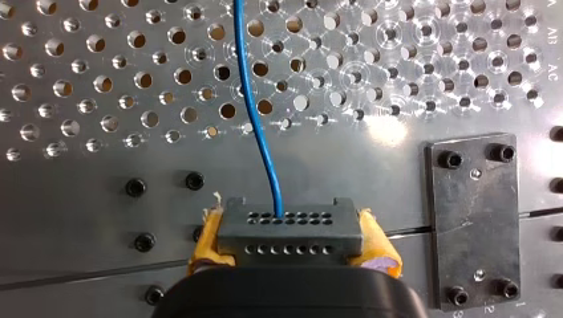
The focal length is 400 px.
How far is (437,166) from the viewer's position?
0.727 ft

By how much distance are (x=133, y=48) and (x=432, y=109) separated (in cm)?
16.1

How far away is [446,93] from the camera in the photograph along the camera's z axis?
221 mm

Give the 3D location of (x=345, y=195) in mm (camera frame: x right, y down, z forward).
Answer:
(35, 14, 224)

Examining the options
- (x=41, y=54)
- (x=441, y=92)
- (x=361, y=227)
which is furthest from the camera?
(x=441, y=92)

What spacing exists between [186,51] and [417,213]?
15.5 cm

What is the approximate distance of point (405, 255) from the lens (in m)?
0.232

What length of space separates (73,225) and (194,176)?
69 mm

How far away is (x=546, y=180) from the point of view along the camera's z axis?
23.4 centimetres

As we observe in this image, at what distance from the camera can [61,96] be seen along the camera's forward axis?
0.203m

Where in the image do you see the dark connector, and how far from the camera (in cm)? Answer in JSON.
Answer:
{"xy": [290, 228], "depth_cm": 11.4}

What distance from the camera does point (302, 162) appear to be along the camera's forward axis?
219 millimetres

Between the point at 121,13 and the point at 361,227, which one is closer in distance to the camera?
the point at 361,227

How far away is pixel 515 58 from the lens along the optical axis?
0.727 ft

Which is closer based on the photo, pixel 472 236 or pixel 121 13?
pixel 121 13

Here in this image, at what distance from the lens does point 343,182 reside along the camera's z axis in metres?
0.222

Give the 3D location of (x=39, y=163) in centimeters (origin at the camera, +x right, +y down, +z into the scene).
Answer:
(-12.5, -0.3, 20.6)

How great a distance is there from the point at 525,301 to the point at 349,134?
15.1 centimetres
